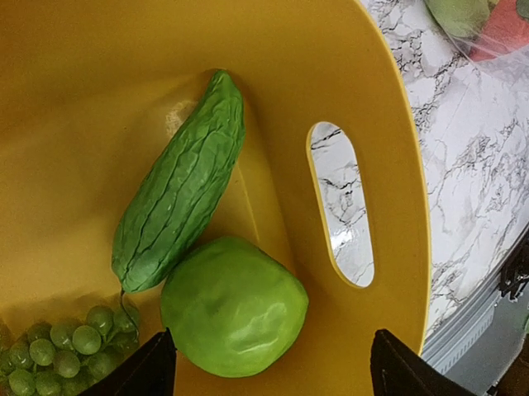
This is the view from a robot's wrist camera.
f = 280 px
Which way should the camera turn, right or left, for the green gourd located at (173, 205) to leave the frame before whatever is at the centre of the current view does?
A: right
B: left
A: right
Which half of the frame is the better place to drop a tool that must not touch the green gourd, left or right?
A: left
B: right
B: right
